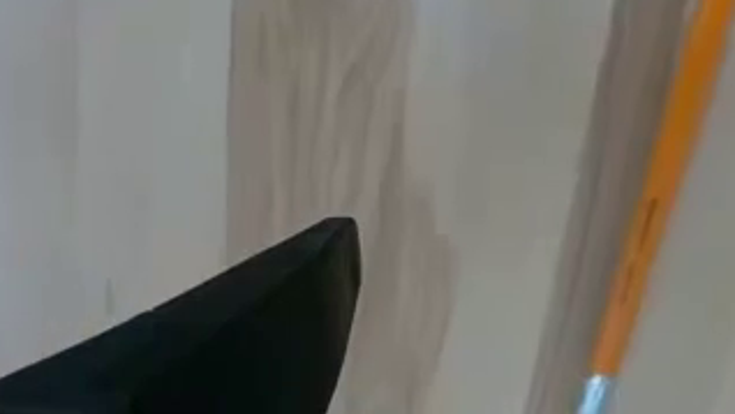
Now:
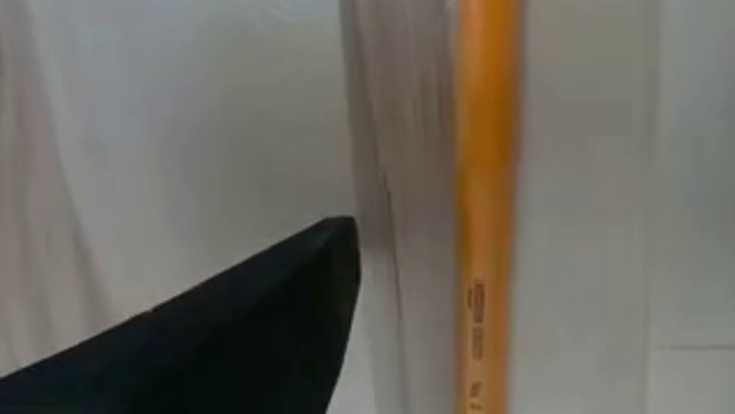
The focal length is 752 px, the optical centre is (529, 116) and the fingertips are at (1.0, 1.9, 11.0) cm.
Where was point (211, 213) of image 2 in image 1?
[495, 106]
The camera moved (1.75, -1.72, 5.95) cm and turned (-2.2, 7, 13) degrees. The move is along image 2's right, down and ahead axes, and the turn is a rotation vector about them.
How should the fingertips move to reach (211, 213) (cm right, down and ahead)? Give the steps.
Match in image 1: (495, 106)
Lens distortion: small
Corrected for the turn = (495, 106) rotated by (2.2, -7, -13) degrees = (398, 95)
Disparity in x = 398 - 211 = 187 px
Pixels from centre = 398 - 529 = -131 px
Depth = (focal length * move right - pixels from centre * move ahead) / disparity = (752 * 1.75 - (-131) * 5.95) / 187 = (1316 - (-779.45)) / 187 = 2095.45 / 187 = 11.2 cm
Right of the camera = (x - centre x) * depth / focal length = (211 - 529) * 11.2 / 752 = -4.7 cm
Down from the camera = (y - centre y) * depth / focal length = (213 - 116) * 11.2 / 752 = 1.4 cm
From the fingertips = (right, down, depth) - fingertips = (-4.7, 1.4, 11.2) - (1.0, 1.9, 11.0) = (-5.7, -0.5, 0.2) cm
Would closing now pinch that exact spot? no
